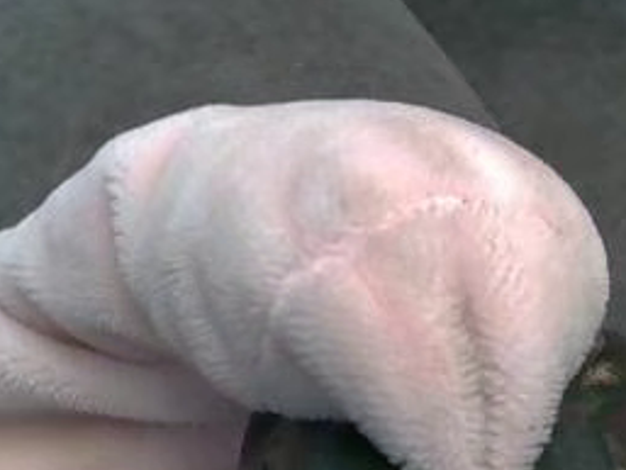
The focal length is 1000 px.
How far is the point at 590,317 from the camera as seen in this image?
74 millimetres

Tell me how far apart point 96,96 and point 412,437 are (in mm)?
362

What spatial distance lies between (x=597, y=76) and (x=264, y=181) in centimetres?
55.6

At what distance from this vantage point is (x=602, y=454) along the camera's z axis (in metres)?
0.063

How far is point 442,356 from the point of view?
0.065m

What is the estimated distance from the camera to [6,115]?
16.29 inches

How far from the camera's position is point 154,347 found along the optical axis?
0.098 m

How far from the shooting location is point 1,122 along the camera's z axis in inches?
16.23

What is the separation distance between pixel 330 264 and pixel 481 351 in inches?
0.46

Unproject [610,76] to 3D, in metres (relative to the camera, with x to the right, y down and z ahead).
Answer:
(0.180, -0.095, 0.597)

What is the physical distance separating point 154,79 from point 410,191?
35.5 centimetres

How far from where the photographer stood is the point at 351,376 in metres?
0.065

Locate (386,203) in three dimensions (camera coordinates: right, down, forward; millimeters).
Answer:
(5, -2, 70)

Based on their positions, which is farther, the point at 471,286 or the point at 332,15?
the point at 332,15

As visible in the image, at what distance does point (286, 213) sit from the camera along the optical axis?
0.243ft

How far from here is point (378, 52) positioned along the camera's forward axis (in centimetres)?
46.6

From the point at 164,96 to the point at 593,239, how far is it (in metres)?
0.340

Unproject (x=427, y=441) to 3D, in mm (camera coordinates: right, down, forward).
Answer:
(8, 13, 63)

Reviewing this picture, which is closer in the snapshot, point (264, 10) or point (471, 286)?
point (471, 286)
